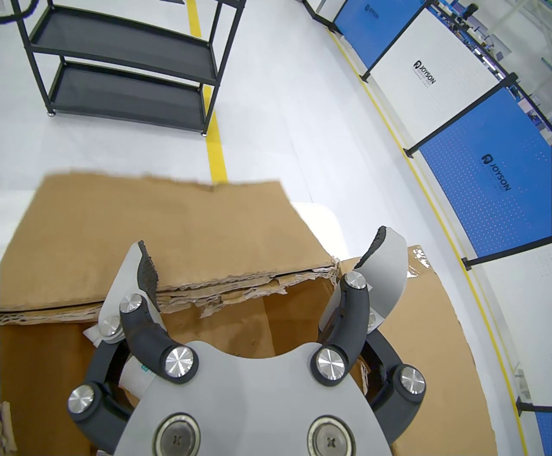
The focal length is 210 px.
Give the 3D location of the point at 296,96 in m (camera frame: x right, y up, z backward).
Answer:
(0.319, 1.173, -1.850)

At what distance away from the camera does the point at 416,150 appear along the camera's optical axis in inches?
89.34

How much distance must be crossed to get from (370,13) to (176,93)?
317.7 cm

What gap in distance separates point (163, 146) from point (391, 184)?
1.926 metres

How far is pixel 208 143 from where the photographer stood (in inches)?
49.69

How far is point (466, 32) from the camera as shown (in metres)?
1.781

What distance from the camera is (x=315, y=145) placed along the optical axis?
5.405 ft

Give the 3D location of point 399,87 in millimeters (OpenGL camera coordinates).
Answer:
(1697, 1693, -2390)

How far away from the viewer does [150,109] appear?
1.142 metres

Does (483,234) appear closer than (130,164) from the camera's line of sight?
No

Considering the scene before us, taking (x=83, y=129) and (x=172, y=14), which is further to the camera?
(x=172, y=14)

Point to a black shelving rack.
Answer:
(125, 64)

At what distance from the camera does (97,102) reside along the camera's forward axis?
3.416 ft

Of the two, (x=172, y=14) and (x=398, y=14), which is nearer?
(x=172, y=14)

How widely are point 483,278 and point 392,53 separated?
2777mm

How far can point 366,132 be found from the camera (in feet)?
6.944

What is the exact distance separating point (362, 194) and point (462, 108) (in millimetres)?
1562

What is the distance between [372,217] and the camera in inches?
62.23
